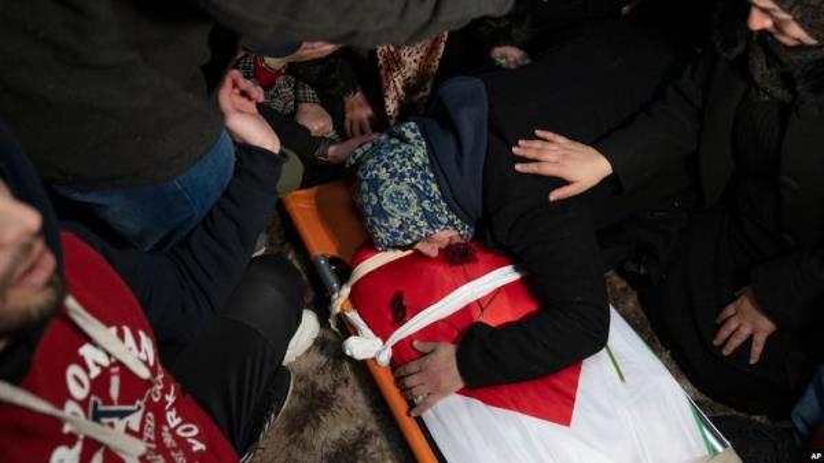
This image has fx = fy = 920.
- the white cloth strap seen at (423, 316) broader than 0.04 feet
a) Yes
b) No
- a) Yes
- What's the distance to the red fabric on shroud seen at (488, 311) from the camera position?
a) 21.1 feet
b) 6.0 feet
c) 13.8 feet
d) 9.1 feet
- b) 6.0 feet
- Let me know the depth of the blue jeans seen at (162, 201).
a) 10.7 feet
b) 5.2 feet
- b) 5.2 feet
